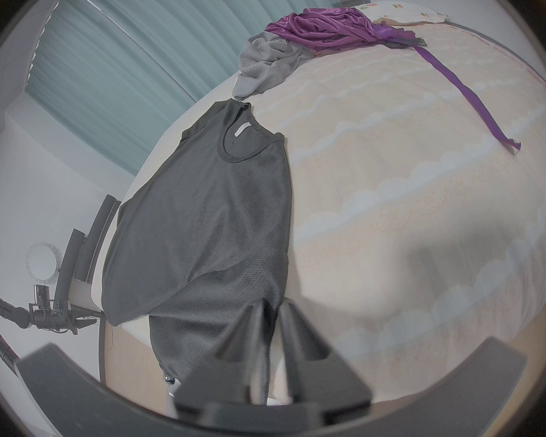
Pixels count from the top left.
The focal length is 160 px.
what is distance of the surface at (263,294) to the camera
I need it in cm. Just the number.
11.3

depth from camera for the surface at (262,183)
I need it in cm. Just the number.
17.6

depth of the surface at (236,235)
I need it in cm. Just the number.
15.7

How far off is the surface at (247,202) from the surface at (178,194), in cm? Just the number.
19.8

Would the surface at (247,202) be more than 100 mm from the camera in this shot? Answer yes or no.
yes

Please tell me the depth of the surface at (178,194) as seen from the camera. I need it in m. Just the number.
0.285

